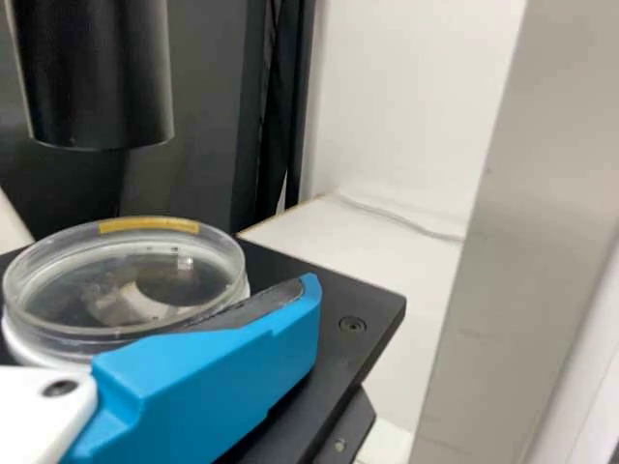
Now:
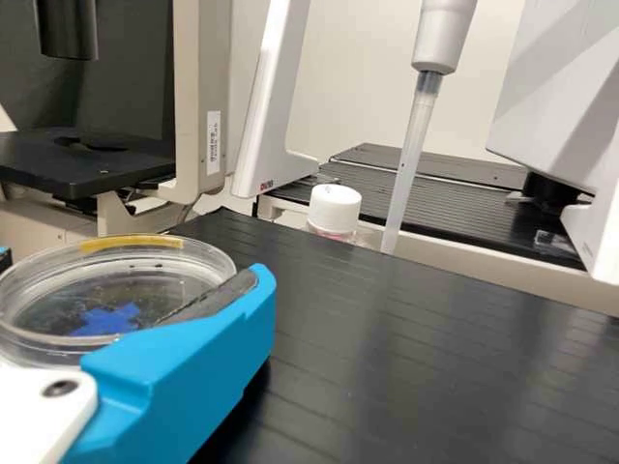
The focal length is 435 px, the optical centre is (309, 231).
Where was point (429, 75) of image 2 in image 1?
out of view
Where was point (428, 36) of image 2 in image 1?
out of view
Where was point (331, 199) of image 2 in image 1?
out of view
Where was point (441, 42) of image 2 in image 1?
out of view
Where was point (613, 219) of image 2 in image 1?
out of view
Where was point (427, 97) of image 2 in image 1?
out of view
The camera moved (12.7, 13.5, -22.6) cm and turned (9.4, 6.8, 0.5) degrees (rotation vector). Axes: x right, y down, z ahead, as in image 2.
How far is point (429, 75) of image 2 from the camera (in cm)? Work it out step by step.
In image 1: out of view, so can't triangulate
Depth: about 33.9 cm
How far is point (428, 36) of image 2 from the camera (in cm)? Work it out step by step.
In image 1: out of view, so can't triangulate
Depth: about 32.7 cm
